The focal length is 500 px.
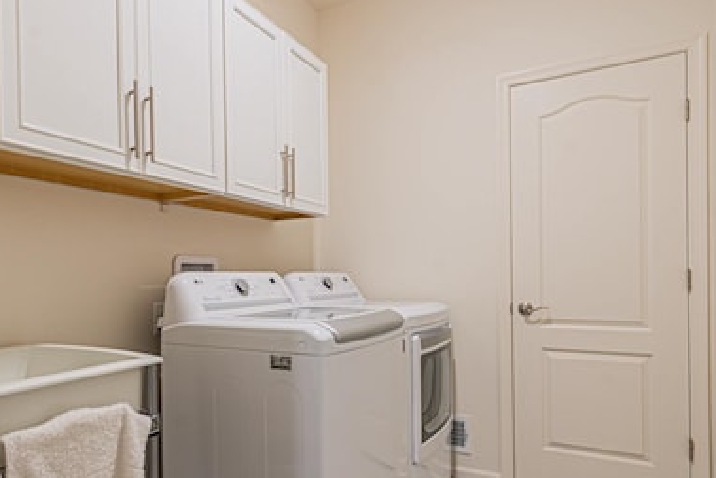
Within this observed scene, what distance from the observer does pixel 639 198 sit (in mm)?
2402

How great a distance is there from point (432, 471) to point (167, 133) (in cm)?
177

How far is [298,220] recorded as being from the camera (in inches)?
117

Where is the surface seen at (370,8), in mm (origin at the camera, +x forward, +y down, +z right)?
(3088, -1333, 53)

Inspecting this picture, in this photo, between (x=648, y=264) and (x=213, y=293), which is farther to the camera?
(x=648, y=264)

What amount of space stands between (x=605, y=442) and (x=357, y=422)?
150 centimetres

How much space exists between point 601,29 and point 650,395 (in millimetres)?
1682

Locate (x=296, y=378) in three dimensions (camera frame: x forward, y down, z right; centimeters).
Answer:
(135, 39, -17)

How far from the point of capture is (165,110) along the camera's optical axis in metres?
1.58

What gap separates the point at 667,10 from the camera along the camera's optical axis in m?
2.41

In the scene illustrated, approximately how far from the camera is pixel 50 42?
4.02 ft

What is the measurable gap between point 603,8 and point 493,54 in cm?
50

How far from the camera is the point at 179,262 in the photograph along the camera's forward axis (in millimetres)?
1966

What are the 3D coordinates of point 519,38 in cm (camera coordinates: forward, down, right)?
(269, -98, 79)

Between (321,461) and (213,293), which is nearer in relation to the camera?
(321,461)

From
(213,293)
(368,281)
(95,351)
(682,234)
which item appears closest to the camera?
(95,351)

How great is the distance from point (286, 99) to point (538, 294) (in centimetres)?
152

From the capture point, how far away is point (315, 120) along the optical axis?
8.11ft

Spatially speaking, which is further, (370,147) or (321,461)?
(370,147)

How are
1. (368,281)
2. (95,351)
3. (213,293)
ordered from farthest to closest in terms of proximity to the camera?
(368,281), (213,293), (95,351)

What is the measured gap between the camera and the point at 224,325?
151 cm

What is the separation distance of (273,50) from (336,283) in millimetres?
1139

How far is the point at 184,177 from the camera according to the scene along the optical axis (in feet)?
5.37
